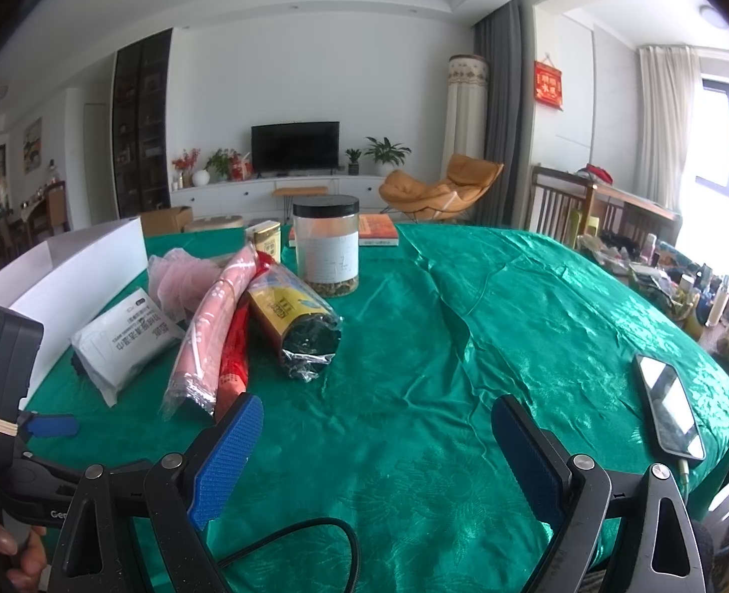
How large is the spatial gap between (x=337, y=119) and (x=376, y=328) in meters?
2.860

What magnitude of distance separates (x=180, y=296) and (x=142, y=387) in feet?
0.343

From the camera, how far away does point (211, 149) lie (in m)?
2.550

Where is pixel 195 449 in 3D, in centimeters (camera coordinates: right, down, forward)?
(-4.8, 4.2, 7.0)

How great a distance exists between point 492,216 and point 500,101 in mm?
1072

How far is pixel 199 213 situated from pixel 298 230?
9.600 feet

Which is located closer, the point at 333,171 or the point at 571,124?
the point at 571,124

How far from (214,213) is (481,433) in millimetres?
3094

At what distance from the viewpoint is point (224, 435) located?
0.252 ft

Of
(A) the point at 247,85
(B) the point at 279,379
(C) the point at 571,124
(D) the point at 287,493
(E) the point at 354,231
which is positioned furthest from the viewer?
(A) the point at 247,85

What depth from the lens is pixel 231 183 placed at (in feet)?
8.529

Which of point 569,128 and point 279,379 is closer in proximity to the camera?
point 279,379

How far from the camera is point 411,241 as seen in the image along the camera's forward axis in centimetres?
58.1

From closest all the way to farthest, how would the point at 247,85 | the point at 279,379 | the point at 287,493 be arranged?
the point at 287,493 → the point at 279,379 → the point at 247,85

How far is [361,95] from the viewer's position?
2.483 metres

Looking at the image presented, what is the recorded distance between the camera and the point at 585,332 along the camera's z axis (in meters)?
0.300

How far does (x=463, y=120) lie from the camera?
2367mm

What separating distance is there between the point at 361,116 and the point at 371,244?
2.611 meters

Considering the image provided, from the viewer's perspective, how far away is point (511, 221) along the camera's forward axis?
2437mm

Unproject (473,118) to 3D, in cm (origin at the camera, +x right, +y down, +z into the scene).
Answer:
(96.0, -162.2, 231.6)

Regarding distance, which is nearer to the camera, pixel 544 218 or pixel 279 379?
pixel 279 379

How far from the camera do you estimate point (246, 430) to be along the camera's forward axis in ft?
0.300

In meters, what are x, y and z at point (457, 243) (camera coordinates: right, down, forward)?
(0.183, -0.106, 0.583)
